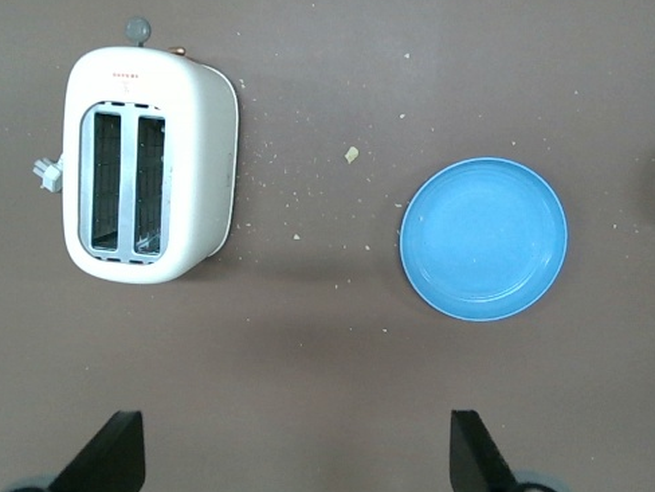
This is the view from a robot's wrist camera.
[request] Relative to the camera, is pixel (x=432, y=491) nearer than pixel (x=140, y=170)?
[reply] no
[request] In three-dimensional space, how far apart are pixel (x=502, y=472) and pixel (x=632, y=356)? No need to be exact.
[reply] ~0.65 m
[request] Give an estimate of the distance between pixel (x=432, y=491) and pixel (x=439, y=304). No need to be exact.
[reply] About 0.27 m apart.
[request] So which is further, pixel (x=446, y=484) or pixel (x=502, y=472)?
[reply] I think pixel (x=446, y=484).
